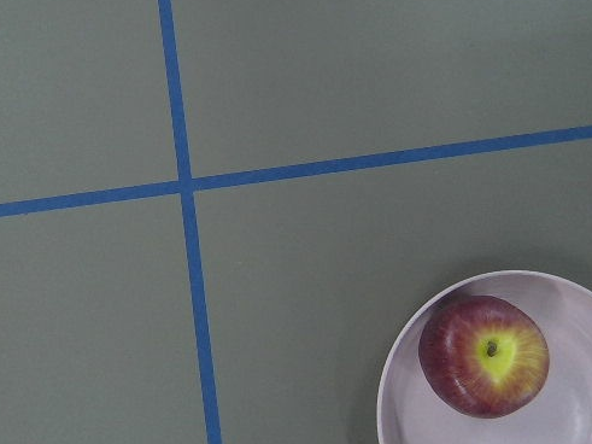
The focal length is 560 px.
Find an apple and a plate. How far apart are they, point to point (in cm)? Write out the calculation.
Apple: pixel (484, 354), depth: about 34.7 cm
Plate: pixel (587, 436), depth: about 40.4 cm
Difference in the image plane: about 12.2 cm
Depth difference = 40.4 - 34.7 = 5.7 cm
Straight-line distance = sqrt(difference in the image plane^2 + depth difference^2) = sqrt(12.2^2 + 5.7^2) = 13.5 cm
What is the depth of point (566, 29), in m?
0.451
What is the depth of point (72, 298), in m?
0.423
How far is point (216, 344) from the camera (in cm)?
41.8
